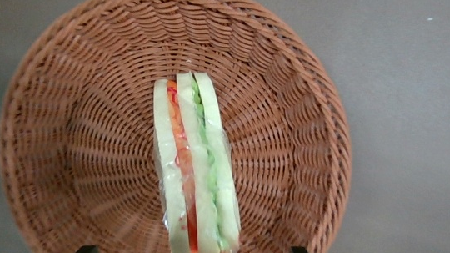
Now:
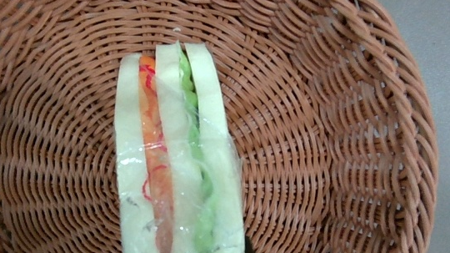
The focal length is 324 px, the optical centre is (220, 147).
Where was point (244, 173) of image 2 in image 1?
[234, 154]
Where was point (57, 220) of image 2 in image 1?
[111, 187]
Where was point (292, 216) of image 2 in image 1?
[268, 184]
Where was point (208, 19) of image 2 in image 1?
[209, 54]
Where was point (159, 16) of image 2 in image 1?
[177, 52]
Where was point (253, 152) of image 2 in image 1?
[240, 140]
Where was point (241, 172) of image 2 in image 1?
[230, 151]
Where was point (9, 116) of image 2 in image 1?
[79, 119]
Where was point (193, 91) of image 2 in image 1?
[201, 103]
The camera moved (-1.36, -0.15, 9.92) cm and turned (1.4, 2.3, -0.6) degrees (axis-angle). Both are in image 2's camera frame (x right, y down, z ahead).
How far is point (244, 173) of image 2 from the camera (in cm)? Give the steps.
In image 1: (234, 154)
Lens distortion: small
With the camera's turn undone = (234, 154) rotated by (-1.4, -2.3, 0.6) degrees = (221, 162)
Parallax in x = 221 - 244 = -23 px
Pixels from centre = 221 - 220 = 1 px
Depth = (focal length * move right - pixels from centre * move ahead) / parallax = (324 * (-1.36) - 1 * 9.92) / (-23) = (-440.64 - 9.92) / (-23) = -450.56 / (-23) = 19.6 cm
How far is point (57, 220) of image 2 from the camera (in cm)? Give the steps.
In image 1: (111, 187)
Lens distortion: small
With the camera's turn undone = (111, 187) rotated by (-1.4, -2.3, 0.6) degrees = (95, 194)
Parallax in x = 95 - 57 = 38 px
Pixels from centre = 95 - 220 = -125 px
Depth = (focal length * move right - pixels from centre * move ahead) / parallax = (324 * (-1.36) - (-125) * 9.92) / 38 = (-440.64 - (-1240)) / 38 = 799.36 / 38 = 21.0 cm
